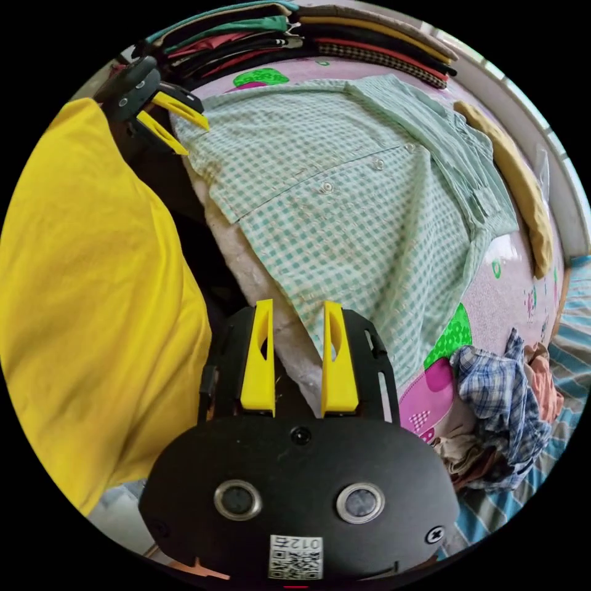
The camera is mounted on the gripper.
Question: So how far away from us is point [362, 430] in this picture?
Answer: 4.4 centimetres

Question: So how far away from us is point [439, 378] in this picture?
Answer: 22.5 centimetres

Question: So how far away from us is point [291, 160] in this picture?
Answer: 20.3 centimetres

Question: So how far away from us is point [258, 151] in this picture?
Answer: 20.0 centimetres

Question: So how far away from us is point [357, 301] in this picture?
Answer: 20.2 centimetres

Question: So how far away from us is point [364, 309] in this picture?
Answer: 20.4 centimetres

